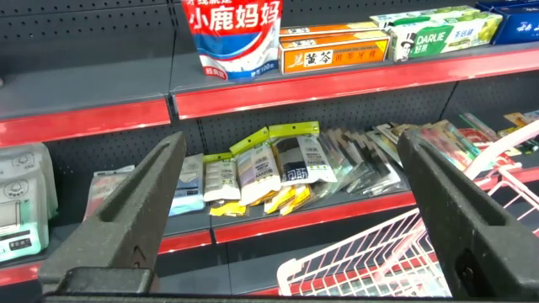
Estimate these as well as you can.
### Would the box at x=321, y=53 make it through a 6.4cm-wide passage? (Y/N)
Y

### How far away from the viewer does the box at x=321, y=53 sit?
44.8cm

